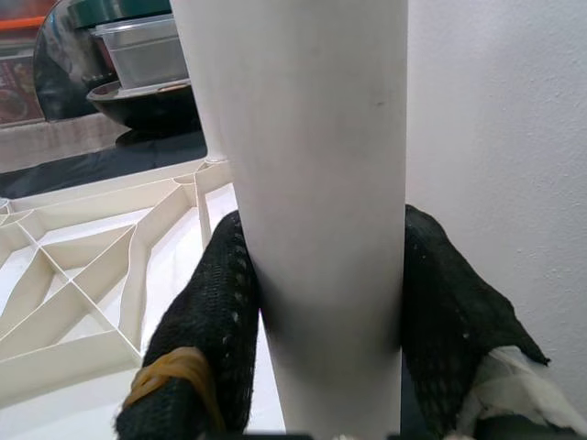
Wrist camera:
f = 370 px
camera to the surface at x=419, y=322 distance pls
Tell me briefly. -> 7.1 centimetres, roughly.
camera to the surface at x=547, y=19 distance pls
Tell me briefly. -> 20.1 centimetres, roughly.
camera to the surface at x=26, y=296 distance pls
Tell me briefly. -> 36.0 centimetres, roughly.
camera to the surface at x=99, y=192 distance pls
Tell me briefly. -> 50.6 centimetres, roughly.
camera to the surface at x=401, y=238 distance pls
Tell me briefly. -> 7.0 centimetres, roughly.
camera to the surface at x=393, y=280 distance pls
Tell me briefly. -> 7.1 centimetres, roughly.
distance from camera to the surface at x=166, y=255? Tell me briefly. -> Approximately 38.7 centimetres.
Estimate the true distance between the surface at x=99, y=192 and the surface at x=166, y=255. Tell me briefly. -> About 19.4 centimetres, straight-line.
